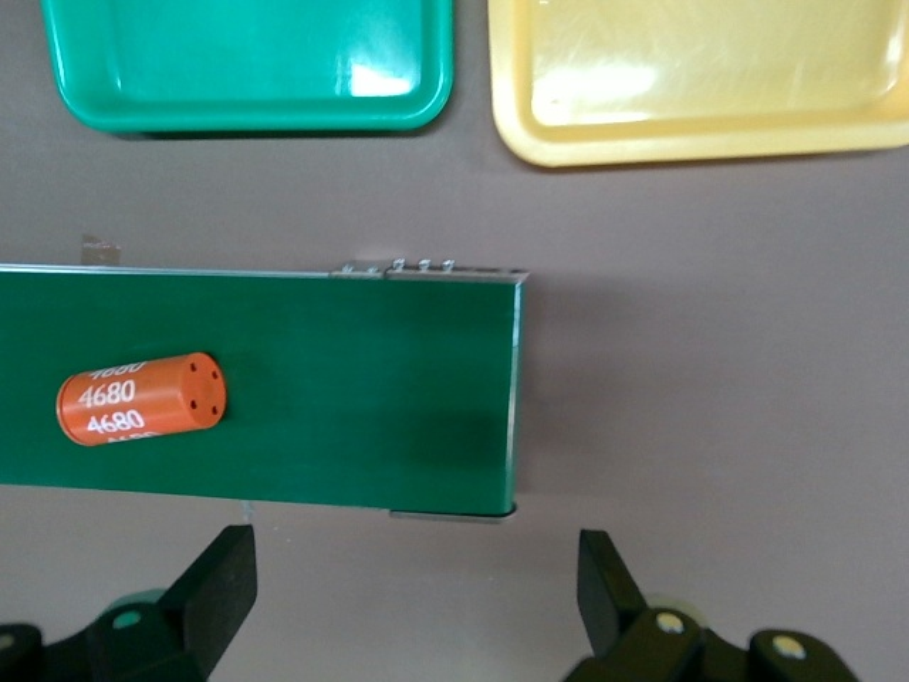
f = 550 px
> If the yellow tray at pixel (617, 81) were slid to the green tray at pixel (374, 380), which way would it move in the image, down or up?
down
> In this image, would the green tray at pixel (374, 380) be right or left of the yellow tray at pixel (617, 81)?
left
